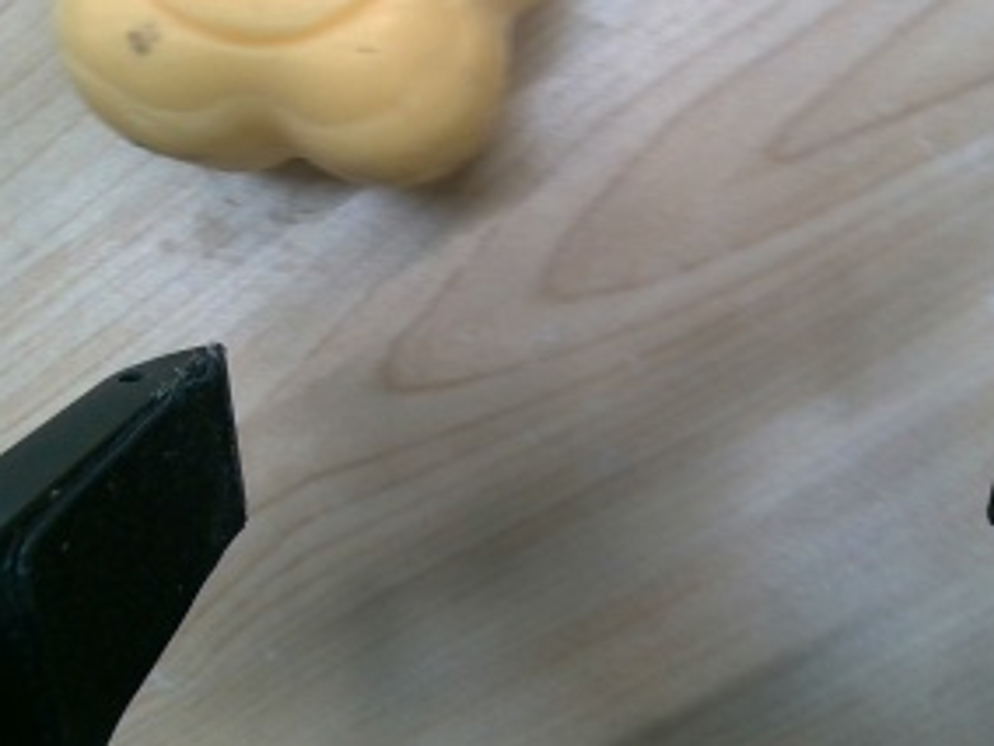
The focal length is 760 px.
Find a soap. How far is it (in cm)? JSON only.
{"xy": [302, 47], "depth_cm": 7.9}
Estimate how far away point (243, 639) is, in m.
0.124
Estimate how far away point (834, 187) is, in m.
0.110
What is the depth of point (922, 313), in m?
0.111
